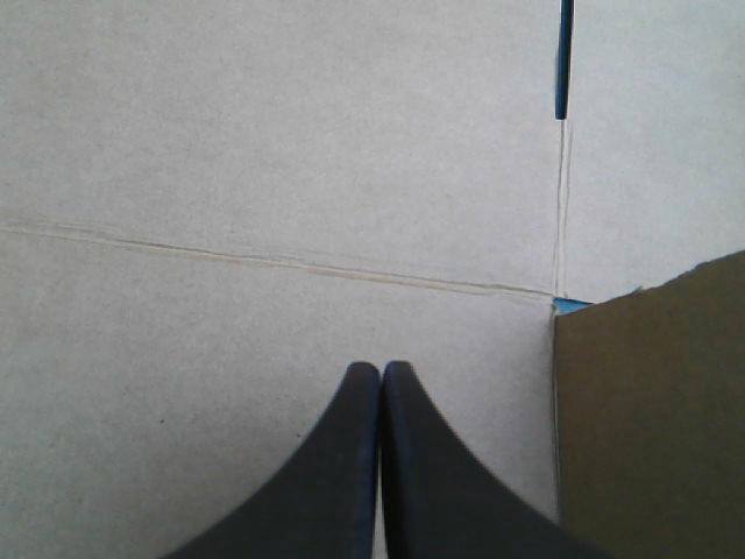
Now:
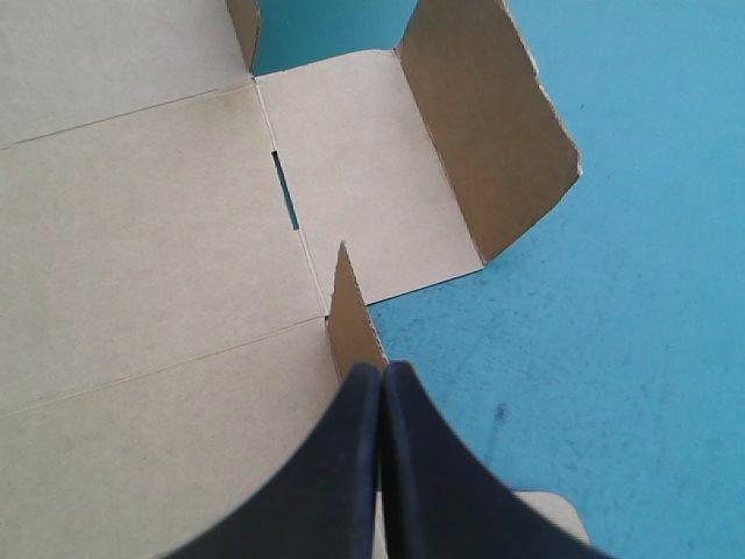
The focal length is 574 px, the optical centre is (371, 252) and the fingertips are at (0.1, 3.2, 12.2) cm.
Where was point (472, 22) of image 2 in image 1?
out of view
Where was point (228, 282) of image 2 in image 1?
[410, 158]
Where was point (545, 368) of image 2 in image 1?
out of view
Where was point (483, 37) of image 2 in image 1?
out of view
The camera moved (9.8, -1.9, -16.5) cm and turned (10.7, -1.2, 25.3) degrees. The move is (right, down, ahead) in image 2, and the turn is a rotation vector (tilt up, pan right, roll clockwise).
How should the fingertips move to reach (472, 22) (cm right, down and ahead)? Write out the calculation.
In image 1: out of view, so can't triangulate
Depth ≈ 32.1 cm
Right of the camera ≈ 5.6 cm
Down from the camera ≈ -12.7 cm
From the fingertips = (right, down, depth) - fingertips = (5.6, -12.7, 32.1) - (0.1, 3.2, 12.2) = (5.5, -15.9, 19.9) cm
Would the fingertips close on that exact spot? no
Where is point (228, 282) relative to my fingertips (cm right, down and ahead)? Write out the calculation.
In image 1: (410, 158)
Lens distortion: small
Without the rotation = (410, 158) rotated by (-10.7, 1.2, -25.3) degrees = (401, 252)
Disparity in x = 401 - 228 = 173 px
Pixels from centre = 401 - 371 = 30 px
Depth = (focal length × move right - pixels from centre × move ahead) / disparity = (574 × 9.8 - 30 × (-16.5)) / 173 = (5625.2 - (-495)) / 173 = 6120.2 / 173 = 35.4 cm
Right of the camera = (x - centre x) × depth / focal length = (228 - 371) × 35.4 / 574 = -8.8 cm
Down from the camera = (y - centre y) × depth / focal length = (282 - 252) × 35.4 / 574 = 1.9 cm
From the fingertips = (right, down, depth) - fingertips = (-8.8, 1.9, 35.4) - (0.1, 3.2, 12.2) = (-8.9, -1.3, 23.2) cm
Would the fingertips close on that exact spot? no
